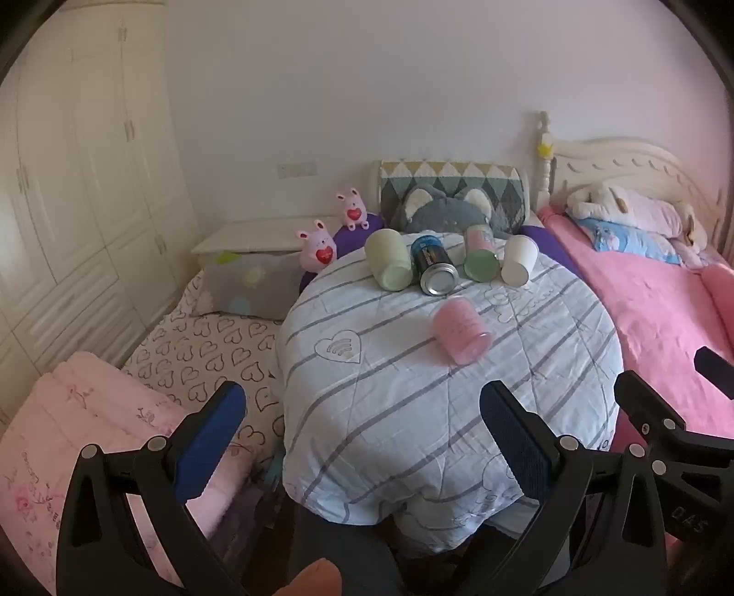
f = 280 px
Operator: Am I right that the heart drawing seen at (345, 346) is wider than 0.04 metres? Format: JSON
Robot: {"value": true}
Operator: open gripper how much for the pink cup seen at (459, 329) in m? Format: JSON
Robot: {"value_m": 0.059}
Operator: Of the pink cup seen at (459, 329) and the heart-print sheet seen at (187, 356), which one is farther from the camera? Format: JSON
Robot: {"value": "heart-print sheet"}
